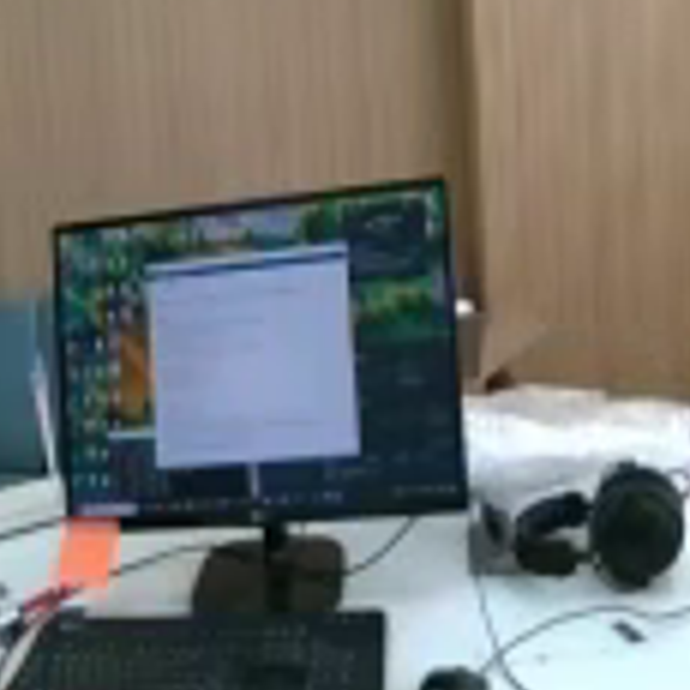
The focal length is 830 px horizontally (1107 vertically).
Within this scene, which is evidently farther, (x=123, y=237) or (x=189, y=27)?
(x=189, y=27)

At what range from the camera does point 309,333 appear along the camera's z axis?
108.9 cm

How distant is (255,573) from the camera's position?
1.154 metres

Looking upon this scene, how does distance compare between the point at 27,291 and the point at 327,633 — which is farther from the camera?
the point at 27,291

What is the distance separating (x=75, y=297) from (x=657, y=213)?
6.726 feet

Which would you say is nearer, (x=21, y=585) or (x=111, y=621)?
(x=111, y=621)

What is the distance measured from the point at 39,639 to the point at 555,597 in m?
0.653

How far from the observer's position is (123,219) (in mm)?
1107

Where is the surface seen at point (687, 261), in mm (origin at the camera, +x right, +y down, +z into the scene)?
(1069, -205, 2672)

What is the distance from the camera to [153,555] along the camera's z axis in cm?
125.2

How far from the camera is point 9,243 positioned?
8.784ft

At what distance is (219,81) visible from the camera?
265.0cm

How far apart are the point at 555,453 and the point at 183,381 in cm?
50.5

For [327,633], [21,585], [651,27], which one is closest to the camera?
[327,633]

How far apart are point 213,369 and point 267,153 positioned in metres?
1.673

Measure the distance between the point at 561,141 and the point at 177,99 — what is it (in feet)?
4.043

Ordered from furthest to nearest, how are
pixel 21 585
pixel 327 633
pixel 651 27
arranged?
pixel 651 27 → pixel 21 585 → pixel 327 633

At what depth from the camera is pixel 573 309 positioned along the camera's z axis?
2652 mm

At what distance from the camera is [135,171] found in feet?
8.771

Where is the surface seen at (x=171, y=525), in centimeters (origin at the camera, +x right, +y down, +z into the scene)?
(-23.7, 18.2, 112.1)

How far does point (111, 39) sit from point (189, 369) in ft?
5.853

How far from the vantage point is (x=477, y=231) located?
265.8 centimetres

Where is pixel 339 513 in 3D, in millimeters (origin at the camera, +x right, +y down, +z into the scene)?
(-10, 162, 1096)
